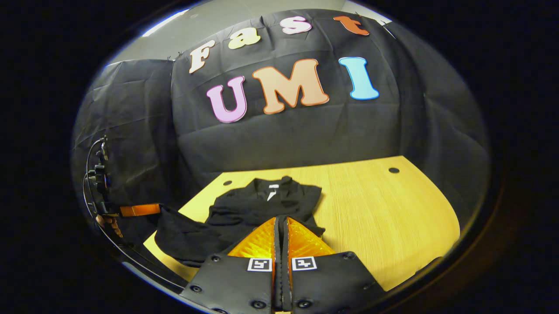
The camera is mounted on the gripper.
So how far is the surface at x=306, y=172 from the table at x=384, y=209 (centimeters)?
42.7 centimeters
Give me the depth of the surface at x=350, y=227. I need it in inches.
I'd estimate 12.5 inches.
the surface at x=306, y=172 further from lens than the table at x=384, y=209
yes
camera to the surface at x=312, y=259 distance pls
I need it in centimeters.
Maybe 6.6 centimeters.
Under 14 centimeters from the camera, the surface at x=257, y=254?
yes
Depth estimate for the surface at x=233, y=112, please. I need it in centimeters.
I'd estimate 79.4 centimeters.
